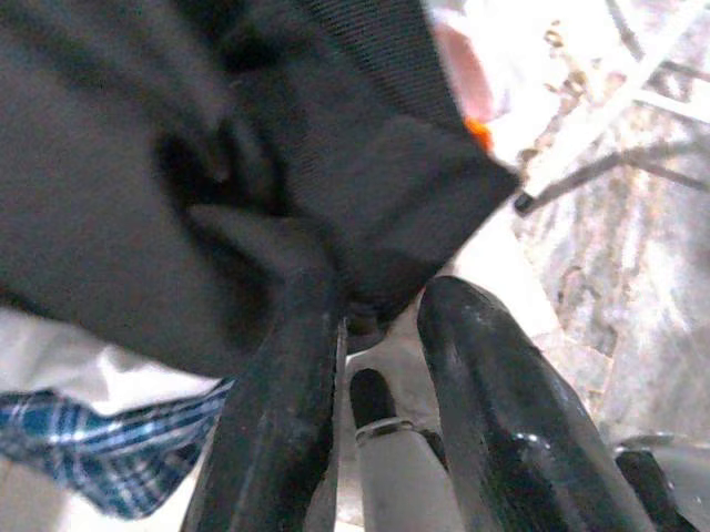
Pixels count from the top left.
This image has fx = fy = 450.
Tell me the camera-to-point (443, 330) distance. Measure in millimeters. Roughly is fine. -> Approximately 75 mm
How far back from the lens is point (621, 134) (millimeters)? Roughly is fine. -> Approximately 881 mm
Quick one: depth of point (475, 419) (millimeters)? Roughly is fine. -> Approximately 62 mm
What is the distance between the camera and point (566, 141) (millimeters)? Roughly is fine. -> Approximately 872 mm
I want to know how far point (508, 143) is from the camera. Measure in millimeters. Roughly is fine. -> Approximately 870 mm
